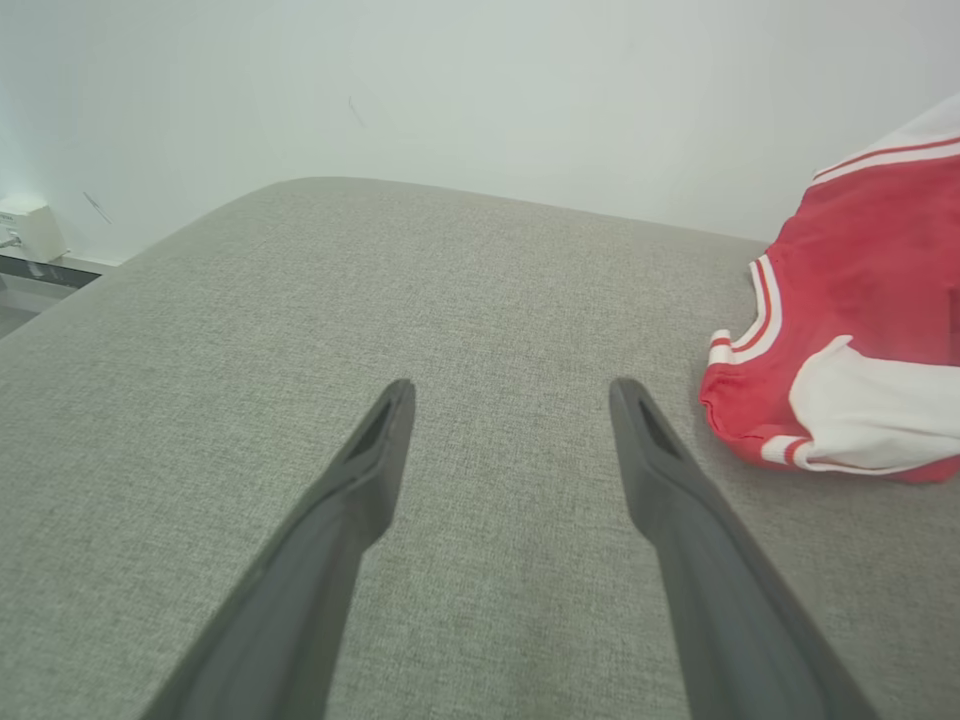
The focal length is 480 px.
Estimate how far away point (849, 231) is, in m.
0.293
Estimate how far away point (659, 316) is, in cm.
28.4
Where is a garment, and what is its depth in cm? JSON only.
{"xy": [943, 276], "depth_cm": 24.9}
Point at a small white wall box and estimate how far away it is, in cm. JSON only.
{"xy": [23, 218], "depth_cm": 73.5}
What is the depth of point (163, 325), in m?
0.258
